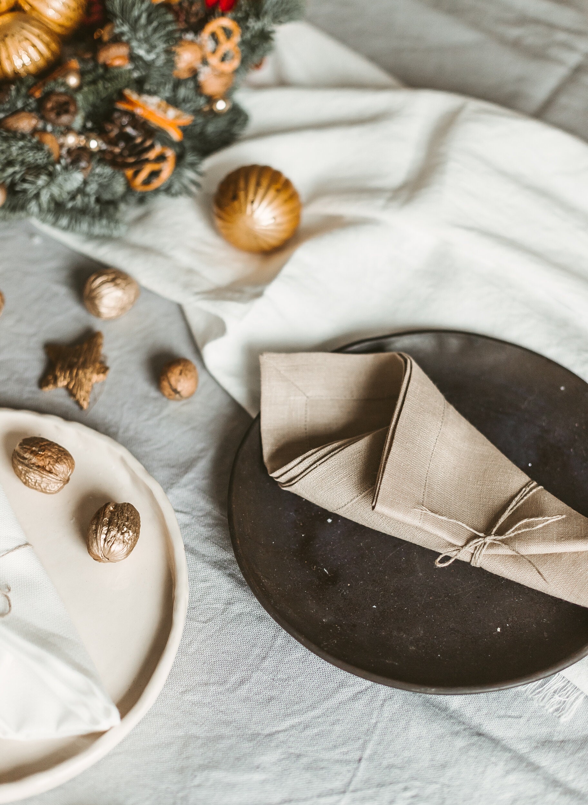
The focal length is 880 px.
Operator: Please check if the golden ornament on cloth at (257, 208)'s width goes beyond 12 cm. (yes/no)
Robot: No.
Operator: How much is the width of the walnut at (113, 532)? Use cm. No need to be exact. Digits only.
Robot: 3
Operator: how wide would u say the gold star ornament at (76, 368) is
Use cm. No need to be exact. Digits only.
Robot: 5
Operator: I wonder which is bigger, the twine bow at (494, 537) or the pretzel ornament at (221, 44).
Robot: twine bow
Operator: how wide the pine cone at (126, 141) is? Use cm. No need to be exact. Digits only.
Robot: 4
